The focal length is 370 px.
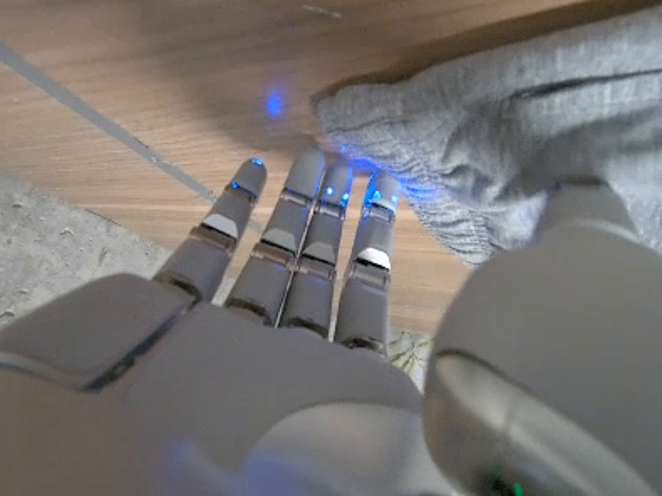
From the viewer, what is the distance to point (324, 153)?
0.549 feet

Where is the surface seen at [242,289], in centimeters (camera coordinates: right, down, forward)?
(-2.5, 1.1, 10.5)

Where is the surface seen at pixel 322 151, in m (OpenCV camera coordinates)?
(-0.004, -0.041, 0.169)

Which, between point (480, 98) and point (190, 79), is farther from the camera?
point (190, 79)

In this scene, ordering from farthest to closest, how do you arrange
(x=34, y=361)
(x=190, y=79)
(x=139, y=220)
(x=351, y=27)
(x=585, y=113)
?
(x=139, y=220) > (x=190, y=79) > (x=351, y=27) > (x=585, y=113) > (x=34, y=361)

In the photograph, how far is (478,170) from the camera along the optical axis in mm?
118

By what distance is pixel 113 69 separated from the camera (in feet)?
0.523

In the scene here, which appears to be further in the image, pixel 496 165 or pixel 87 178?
pixel 87 178

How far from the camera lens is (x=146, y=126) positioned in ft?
0.652

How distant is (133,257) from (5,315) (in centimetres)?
13.2

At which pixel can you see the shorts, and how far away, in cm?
(463, 144), 11.3 cm

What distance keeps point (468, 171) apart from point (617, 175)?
1.56 inches

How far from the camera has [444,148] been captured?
118 millimetres

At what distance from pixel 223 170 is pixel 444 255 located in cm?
16.7

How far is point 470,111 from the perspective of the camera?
10.5 cm

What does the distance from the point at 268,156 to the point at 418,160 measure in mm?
95

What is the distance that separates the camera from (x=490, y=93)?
0.098 meters

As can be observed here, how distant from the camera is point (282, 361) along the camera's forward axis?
0.232ft
